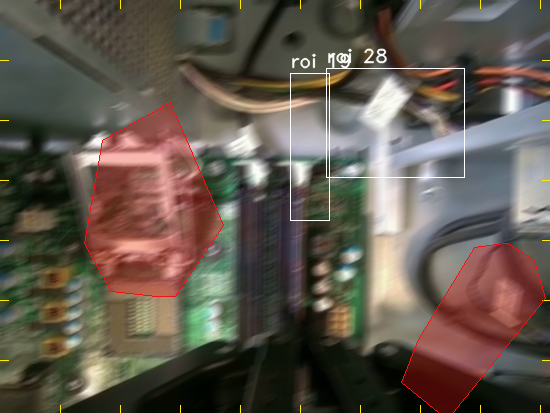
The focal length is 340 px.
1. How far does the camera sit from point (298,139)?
0.188 m
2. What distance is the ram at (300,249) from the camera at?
0.166 m
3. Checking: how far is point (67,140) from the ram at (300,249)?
0.139 m
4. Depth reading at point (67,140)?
0.184 m
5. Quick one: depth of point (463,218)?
0.188 m
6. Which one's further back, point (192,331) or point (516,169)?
Point (192,331)
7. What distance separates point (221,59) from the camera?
0.185 m
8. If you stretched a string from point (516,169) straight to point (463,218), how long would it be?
0.056 m
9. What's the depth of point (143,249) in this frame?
0.174 m
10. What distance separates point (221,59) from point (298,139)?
0.061 m
